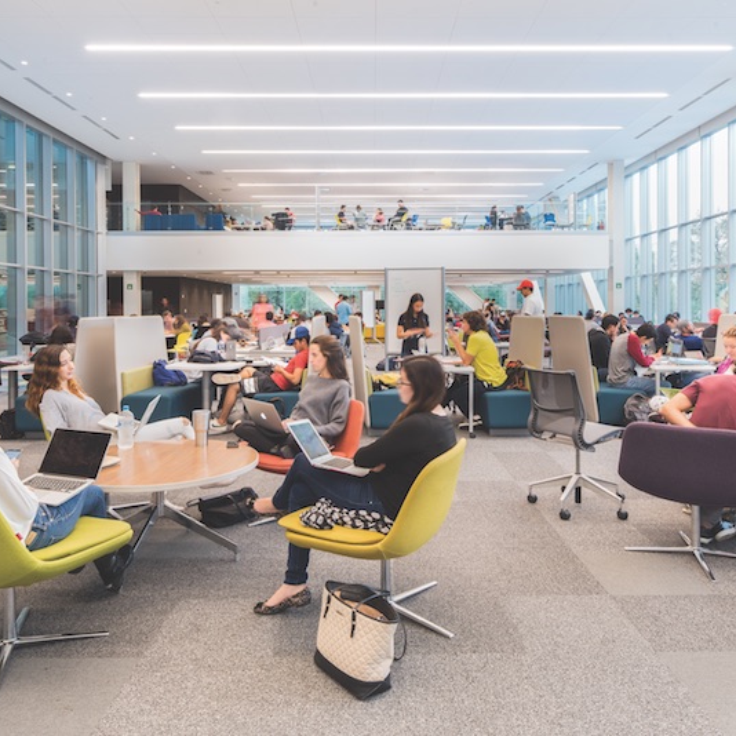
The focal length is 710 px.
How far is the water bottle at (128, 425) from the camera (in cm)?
411.3
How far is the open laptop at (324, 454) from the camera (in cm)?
336.1
